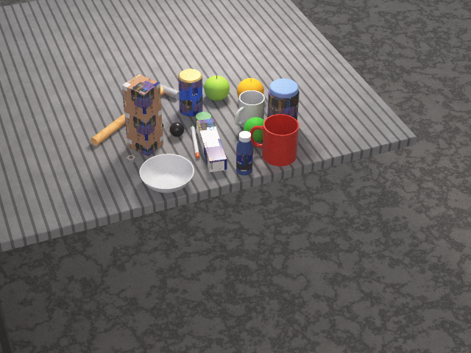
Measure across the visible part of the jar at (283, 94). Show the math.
True size: about 9.6 cm
Edges: (282, 113), (285, 78)
Apparent size = sqrt((285 - 282)^2 + (113 - 78)^2) = 35 px
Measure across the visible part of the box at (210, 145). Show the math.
True size: about 5.4 cm
Edges: (202, 148), (221, 142)
Apparent size = sqrt((221 - 202)^2 + (148 - 142)^2) = 20 px
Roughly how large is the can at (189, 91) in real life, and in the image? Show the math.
True size: about 13.2 cm
Edges: (189, 69), (191, 116)
Apparent size = sqrt((191 - 189)^2 + (116 - 69)^2) = 47 px
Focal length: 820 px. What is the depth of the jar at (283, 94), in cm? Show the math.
Depth = focal length * true size / apparent size = 820 * 9.6 / 35 = 224.9 cm
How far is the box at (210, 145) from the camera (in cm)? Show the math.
Depth = focal length * true size / apparent size = 820 * 5.4 / 20 = 221.4 cm
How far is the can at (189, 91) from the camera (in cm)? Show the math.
Depth = focal length * true size / apparent size = 820 * 13.2 / 47 = 230.3 cm
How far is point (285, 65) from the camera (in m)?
2.513
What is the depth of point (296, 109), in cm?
220.7
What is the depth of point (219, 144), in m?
2.155
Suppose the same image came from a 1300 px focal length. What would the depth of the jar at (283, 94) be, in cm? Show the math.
Depth = focal length * true size / apparent size = 1300 * 9.6 / 35 = 356.6 cm
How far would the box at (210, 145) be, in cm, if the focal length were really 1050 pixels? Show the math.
Depth = focal length * true size / apparent size = 1050 * 5.4 / 20 = 283.5 cm
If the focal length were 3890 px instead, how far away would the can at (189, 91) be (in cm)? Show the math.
Depth = focal length * true size / apparent size = 3890 * 13.2 / 47 = 1092.5 cm
